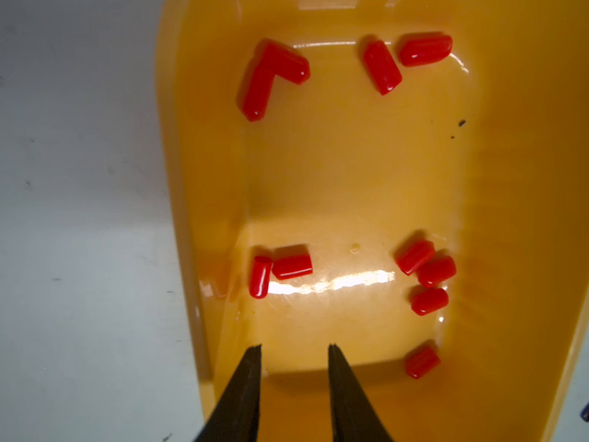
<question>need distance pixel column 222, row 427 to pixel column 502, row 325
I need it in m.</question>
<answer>0.160 m</answer>
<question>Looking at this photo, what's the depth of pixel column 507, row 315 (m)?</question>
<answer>0.140 m</answer>
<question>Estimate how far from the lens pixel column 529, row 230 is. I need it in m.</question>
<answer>0.126 m</answer>
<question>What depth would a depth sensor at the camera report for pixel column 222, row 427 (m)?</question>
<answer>0.062 m</answer>
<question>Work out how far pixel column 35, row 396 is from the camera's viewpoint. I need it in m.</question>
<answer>0.165 m</answer>
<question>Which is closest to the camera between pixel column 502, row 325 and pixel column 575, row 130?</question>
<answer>Pixel column 575, row 130</answer>
